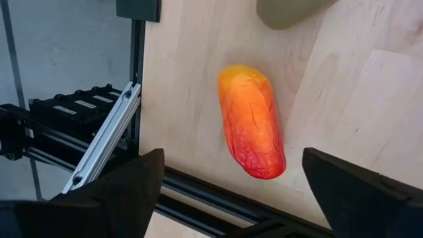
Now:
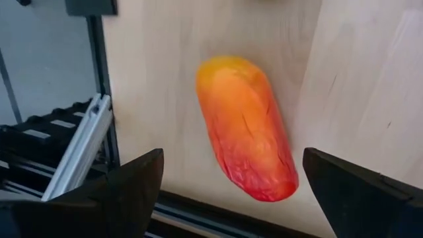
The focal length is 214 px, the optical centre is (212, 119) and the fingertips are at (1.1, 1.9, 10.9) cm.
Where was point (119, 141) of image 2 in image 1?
[141, 123]
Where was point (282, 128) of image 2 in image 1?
[278, 123]
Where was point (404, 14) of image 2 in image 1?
[372, 52]
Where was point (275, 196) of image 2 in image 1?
[267, 174]
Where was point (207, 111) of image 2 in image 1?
[224, 104]
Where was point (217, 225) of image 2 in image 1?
[219, 200]
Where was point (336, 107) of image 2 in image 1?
[320, 112]
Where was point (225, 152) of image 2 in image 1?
[234, 136]
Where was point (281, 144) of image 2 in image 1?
[277, 135]
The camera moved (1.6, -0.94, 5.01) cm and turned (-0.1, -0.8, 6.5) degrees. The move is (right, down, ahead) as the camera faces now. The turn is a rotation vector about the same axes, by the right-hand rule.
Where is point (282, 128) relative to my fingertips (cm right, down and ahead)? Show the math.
In image 1: (278, 123)
Lens distortion: small
Corrected for the turn = (278, 123) rotated by (0.1, 0.8, -6.5) degrees = (281, 115)
Parallax in y = 115 - 128 = -13 px
Pixels from centre = 115 - 119 = -4 px
Depth = (focal length * move down - pixels from centre * move ahead) / parallax = (214 * (-0.94) - (-4) * 5.01) / (-13) = (-201.16 - (-20.04)) / (-13) = -181.12 / (-13) = 13.9 cm
Right of the camera = (x - centre x) * depth / focal length = (282 - 212) * 13.9 / 214 = 4.5 cm
Down from the camera = (y - centre y) * depth / focal length = (128 - 119) * 13.9 / 214 = 0.6 cm
From the fingertips = (right, down, depth) - fingertips = (4.5, 0.6, 13.9) - (1.1, 1.9, 10.9) = (3.4, -1.3, 3.0) cm
Between the fingers? no
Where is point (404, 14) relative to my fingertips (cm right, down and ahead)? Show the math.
In image 1: (372, 52)
Lens distortion: small
Corrected for the turn = (372, 52) rotated by (0.1, 0.8, -6.5) degrees = (368, 33)
Parallax in x = 368 - 404 = -36 px
Pixels from centre = 368 - 212 = 156 px
Depth = (focal length * move right - pixels from centre * move ahead) / parallax = (214 * 1.6 - 156 * 5.01) / (-36) = (342.4 - 781.56) / (-36) = -439.16 / (-36) = 12.2 cm
Right of the camera ~ 11.1 cm
Down from the camera ~ -6.1 cm
From the fingertips = (right, down, depth) - fingertips = (11.1, -6.1, 12.2) - (1.1, 1.9, 10.9) = (10.0, -8.0, 1.3) cm
Between the fingers? no
